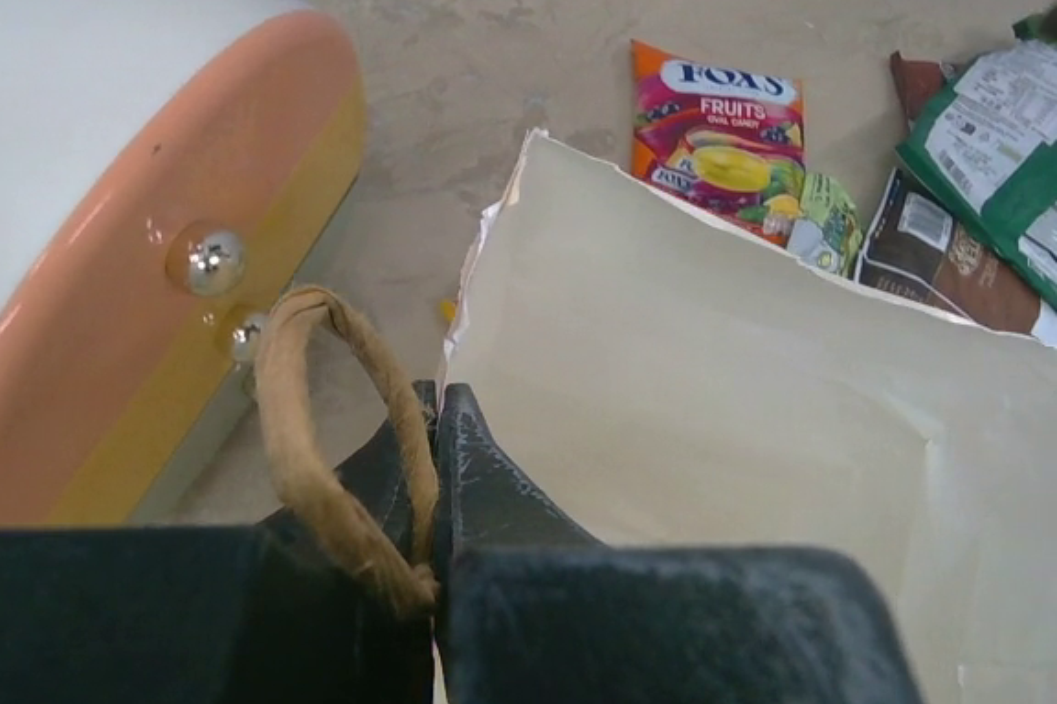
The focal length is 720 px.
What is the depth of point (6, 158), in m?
0.167
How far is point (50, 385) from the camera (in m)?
0.179
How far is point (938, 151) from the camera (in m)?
0.511
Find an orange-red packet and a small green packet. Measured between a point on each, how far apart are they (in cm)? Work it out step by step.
Orange-red packet: pixel (716, 131), depth ≈ 48.3 cm
Small green packet: pixel (980, 149), depth ≈ 52.2 cm
Offset across the image ≈ 21.0 cm
Depth offset = 52.2 - 48.3 = 3.9 cm
Straight-line distance = √(offset across the image² + depth offset²) = √(21.0² + 3.9²) = 21.4 cm
